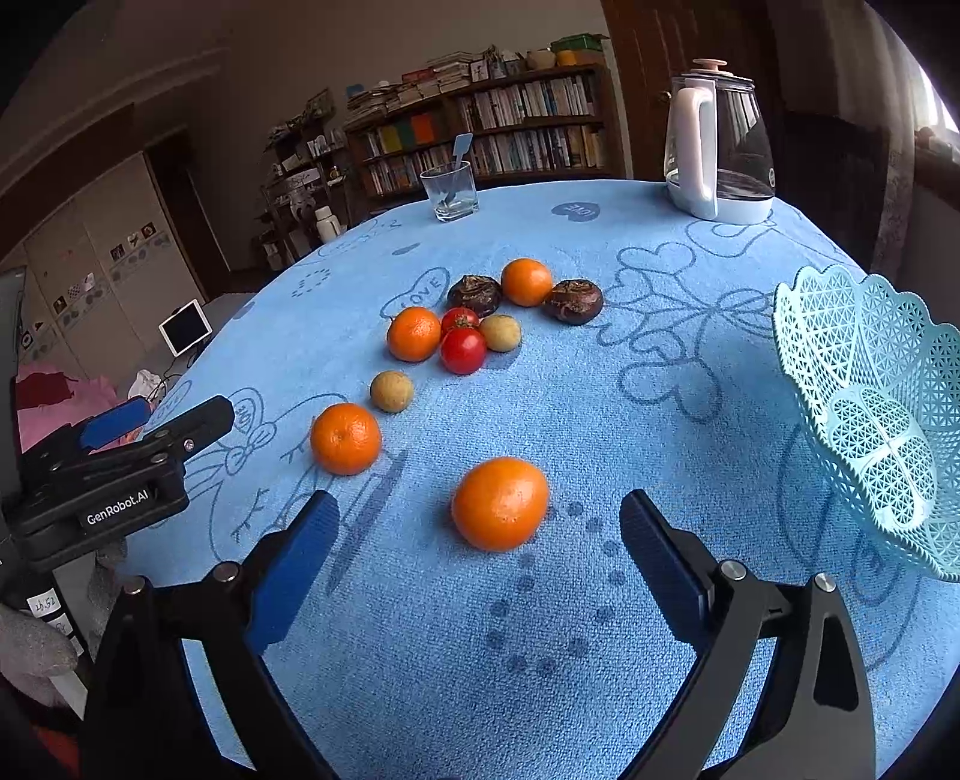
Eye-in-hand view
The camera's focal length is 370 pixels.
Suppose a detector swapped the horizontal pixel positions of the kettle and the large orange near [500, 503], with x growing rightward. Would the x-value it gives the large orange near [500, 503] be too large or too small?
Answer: too large
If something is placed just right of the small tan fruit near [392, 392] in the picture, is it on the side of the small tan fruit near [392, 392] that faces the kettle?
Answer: yes
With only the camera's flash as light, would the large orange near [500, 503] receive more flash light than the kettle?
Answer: yes
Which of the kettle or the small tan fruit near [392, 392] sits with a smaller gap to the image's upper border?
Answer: the kettle
